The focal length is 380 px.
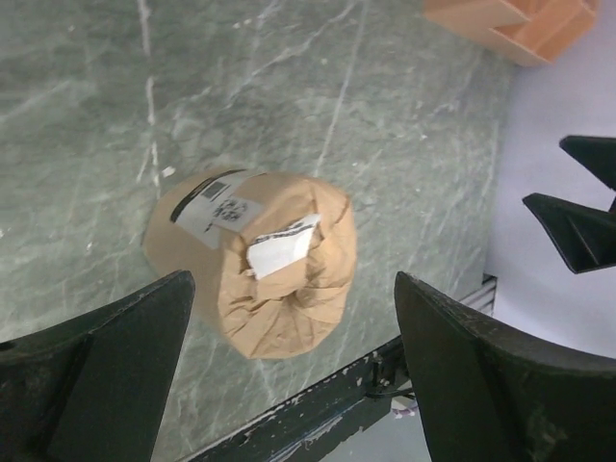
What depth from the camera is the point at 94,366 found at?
0.074 metres

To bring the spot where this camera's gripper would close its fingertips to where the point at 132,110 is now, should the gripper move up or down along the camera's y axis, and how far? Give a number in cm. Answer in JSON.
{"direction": "up", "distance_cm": 10.0}

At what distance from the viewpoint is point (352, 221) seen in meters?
0.242

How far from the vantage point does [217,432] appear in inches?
14.02

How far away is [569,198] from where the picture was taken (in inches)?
25.06

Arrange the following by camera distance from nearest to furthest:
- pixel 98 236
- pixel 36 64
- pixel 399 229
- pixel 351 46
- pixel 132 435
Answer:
pixel 132 435, pixel 36 64, pixel 98 236, pixel 351 46, pixel 399 229

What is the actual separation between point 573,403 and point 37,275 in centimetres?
27.1

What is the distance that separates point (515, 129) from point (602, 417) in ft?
2.386

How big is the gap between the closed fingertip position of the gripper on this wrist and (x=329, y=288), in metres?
0.092

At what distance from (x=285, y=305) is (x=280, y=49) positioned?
8.49 inches

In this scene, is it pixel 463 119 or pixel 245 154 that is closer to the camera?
pixel 245 154

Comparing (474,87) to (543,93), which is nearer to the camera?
(474,87)

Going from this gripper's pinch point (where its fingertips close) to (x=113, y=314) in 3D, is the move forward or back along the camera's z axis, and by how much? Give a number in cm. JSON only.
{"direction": "back", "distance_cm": 5.6}

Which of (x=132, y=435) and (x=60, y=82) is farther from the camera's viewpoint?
(x=60, y=82)

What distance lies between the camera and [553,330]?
0.693 m

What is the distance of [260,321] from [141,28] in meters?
0.201

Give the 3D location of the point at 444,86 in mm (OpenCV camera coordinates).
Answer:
(178, -191, 486)

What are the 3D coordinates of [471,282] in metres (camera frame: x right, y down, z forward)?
(0.298, 0.089, 0.682)

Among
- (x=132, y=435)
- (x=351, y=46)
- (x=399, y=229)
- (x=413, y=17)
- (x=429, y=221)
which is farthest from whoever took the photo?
(x=429, y=221)

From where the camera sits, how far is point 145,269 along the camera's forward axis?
0.908 ft

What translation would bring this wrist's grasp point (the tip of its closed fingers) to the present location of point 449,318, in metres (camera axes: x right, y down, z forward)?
(0.038, 0.004, -0.047)

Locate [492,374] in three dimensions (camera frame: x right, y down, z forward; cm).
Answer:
(4.0, 3.1, 8.2)

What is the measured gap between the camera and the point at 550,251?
2.218 ft

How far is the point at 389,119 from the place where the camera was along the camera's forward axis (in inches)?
16.73

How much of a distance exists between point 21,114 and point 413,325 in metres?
0.235

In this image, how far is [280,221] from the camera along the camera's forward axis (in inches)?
7.76

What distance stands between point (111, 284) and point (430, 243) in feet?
1.407
